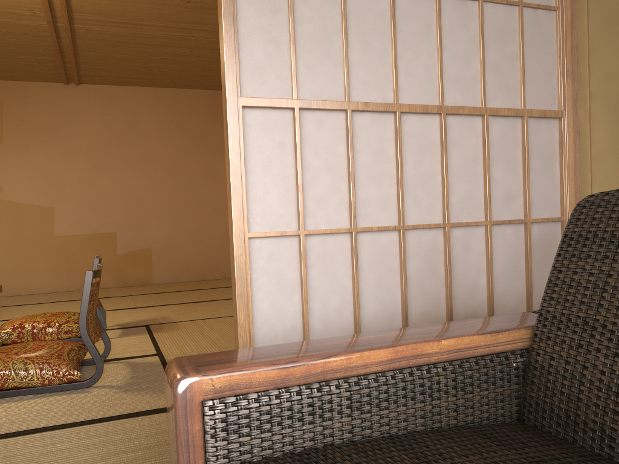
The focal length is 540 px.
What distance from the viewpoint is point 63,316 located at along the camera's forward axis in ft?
11.8

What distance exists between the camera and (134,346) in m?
3.31

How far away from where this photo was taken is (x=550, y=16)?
3.41m

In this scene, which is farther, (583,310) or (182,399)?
(583,310)

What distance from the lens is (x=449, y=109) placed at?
4.50 feet

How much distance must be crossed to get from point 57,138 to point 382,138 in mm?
4957

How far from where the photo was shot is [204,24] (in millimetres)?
4733

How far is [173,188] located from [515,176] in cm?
481

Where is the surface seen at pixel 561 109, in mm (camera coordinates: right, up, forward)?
(711, 378, 1514)

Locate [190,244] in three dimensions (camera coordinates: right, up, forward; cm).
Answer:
(-155, -2, 700)

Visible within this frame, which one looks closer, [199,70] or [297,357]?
[297,357]

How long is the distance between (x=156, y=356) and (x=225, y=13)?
2306 millimetres

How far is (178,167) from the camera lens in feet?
22.7

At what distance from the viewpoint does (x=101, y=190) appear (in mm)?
6595

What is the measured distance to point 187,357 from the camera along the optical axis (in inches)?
32.6

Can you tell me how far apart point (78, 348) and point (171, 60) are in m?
3.88

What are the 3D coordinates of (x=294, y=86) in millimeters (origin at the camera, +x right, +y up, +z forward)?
(-35, 358, 1225)

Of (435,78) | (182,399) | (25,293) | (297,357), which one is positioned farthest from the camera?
(25,293)

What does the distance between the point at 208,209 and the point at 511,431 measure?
6489 mm

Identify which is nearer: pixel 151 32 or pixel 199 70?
pixel 151 32

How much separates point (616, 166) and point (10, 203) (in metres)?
6.38

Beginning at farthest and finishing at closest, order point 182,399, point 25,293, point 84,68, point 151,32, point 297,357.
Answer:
point 25,293, point 84,68, point 151,32, point 297,357, point 182,399

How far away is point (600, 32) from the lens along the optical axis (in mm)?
1619
